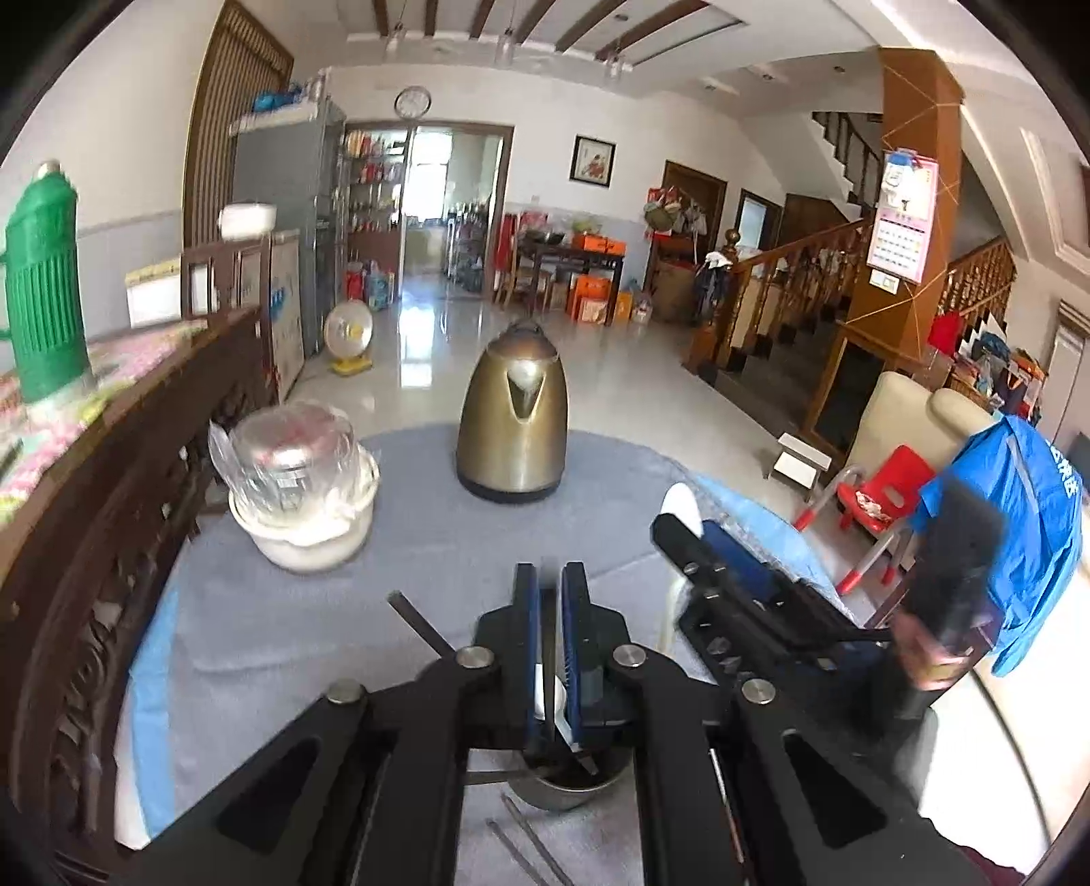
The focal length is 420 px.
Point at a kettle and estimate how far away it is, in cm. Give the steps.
Position in the image: (512, 432)
Opposite edges: (506, 502), (524, 319)
Apparent span = √((524 - 506)² + (502 - 319)²) = 184 px
True span ≈ 24.1 cm
Distance from the camera = focal length × true span / apparent span = 420 × 24.1 / 184 = 55.0 cm
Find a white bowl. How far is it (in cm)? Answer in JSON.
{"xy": [240, 219], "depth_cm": 133.5}
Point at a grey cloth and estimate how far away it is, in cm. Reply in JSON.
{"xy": [263, 638], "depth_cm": 32.3}
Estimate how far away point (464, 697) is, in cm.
7.0
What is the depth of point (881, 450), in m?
1.399
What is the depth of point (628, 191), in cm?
390.7
